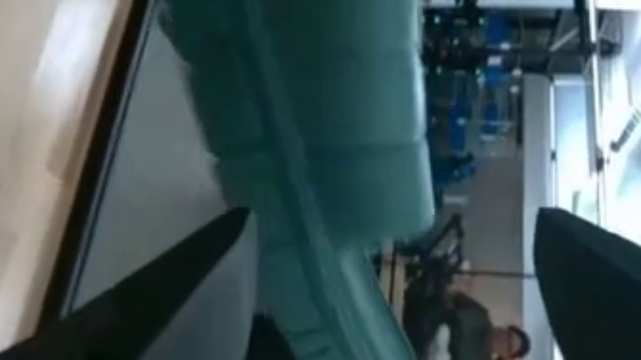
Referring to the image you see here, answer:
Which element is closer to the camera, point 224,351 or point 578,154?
point 224,351

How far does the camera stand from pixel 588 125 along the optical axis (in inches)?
166.75

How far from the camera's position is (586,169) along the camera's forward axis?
13.836 ft

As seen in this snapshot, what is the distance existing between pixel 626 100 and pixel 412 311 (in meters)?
2.168

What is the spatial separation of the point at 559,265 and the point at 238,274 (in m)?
0.048

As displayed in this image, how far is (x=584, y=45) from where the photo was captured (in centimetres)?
417.5

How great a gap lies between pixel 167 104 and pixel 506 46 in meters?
3.927

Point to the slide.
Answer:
(301, 112)

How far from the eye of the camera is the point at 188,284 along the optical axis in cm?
8.0

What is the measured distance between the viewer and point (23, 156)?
47.9 cm

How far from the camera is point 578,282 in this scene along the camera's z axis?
0.288 feet

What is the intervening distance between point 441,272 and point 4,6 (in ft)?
10.937

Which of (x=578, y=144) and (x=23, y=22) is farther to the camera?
(x=578, y=144)

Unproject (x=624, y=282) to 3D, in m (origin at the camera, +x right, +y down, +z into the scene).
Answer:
(0.038, 0.013, 0.077)

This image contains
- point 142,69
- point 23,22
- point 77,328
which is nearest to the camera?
point 77,328

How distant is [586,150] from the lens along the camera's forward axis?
422.7cm

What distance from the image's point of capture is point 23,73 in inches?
18.01

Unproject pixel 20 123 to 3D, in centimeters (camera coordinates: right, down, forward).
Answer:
(-22.0, -4.2, 46.6)
